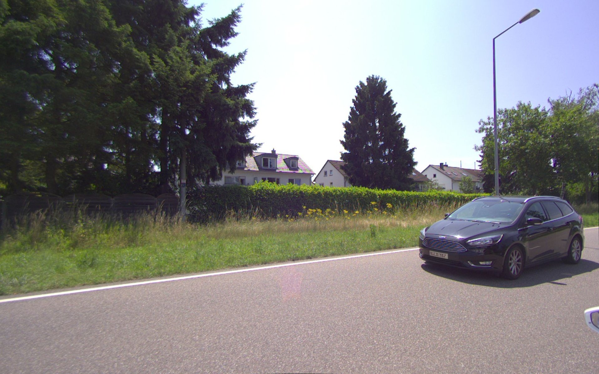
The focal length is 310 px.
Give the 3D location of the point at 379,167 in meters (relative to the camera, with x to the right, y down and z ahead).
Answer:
(8.17, -2.16, 32.18)

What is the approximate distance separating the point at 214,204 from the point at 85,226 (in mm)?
8140

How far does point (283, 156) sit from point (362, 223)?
41.3 meters

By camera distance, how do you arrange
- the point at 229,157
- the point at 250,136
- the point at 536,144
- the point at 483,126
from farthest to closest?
the point at 483,126 > the point at 536,144 > the point at 250,136 > the point at 229,157

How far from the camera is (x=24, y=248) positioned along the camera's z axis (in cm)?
754

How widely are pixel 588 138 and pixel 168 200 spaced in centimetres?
3370

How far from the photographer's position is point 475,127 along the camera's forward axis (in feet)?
108

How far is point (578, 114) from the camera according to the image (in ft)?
106

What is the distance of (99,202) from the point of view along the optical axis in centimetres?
1436

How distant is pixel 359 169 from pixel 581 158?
20664 millimetres

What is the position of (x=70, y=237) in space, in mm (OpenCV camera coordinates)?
(-6135, 1228, 8163)

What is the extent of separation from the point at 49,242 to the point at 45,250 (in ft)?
3.04

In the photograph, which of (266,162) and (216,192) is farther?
(266,162)

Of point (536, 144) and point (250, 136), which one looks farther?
point (536, 144)

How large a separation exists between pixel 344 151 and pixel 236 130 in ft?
58.8

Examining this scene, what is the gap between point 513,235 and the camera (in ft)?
19.8

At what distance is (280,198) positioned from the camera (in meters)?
18.8

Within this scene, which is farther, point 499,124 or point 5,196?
point 499,124

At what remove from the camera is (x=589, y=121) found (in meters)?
33.6

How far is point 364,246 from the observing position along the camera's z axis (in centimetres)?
827

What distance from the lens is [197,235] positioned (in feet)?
31.9

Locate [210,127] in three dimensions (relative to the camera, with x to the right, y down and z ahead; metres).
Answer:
(-4.47, -2.92, 15.11)

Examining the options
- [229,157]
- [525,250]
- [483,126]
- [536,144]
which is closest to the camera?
[525,250]
